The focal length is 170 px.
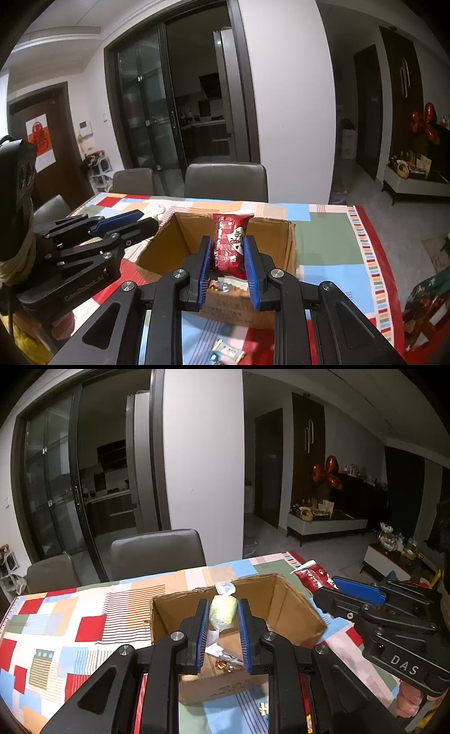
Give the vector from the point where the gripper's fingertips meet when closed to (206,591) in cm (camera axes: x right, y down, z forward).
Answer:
(-2.8, 1.6, 14.7)

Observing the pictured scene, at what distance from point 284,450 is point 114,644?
2.819 m

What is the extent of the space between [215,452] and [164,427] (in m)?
0.415

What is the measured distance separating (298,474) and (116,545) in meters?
2.432

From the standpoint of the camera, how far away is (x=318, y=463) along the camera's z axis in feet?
6.643

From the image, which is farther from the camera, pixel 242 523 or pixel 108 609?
pixel 242 523

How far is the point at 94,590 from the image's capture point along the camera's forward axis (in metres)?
0.479

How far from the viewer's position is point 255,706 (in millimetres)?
219

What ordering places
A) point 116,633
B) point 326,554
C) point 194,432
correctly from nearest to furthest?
1. point 116,633
2. point 194,432
3. point 326,554

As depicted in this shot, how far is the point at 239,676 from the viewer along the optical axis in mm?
173

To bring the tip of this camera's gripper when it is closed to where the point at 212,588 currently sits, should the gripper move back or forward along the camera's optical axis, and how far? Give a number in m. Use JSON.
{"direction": "forward", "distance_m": 0.151}

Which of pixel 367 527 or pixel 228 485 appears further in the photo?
pixel 367 527

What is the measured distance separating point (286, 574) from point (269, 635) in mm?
511

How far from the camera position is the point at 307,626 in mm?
238

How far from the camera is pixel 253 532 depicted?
2.705 m

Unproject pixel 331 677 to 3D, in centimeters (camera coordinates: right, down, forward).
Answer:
(4.3, 4.7, 4.7)

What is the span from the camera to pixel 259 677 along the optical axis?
205mm

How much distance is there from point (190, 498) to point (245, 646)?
124.6cm

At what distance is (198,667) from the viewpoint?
0.219 ft

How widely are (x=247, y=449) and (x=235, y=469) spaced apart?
2359 millimetres

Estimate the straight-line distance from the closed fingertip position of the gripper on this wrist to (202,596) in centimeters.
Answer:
15.4

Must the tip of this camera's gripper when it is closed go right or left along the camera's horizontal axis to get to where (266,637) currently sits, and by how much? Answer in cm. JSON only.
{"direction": "right", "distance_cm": 2.1}

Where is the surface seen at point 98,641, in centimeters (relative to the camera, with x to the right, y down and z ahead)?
(-31.2, 20.5, 31.8)

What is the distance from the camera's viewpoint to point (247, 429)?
267.8 cm

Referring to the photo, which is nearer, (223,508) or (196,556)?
(196,556)

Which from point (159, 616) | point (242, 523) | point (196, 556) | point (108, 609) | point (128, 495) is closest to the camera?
point (159, 616)

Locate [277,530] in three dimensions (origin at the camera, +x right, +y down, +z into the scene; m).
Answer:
(0.922, -0.485, 2.765)
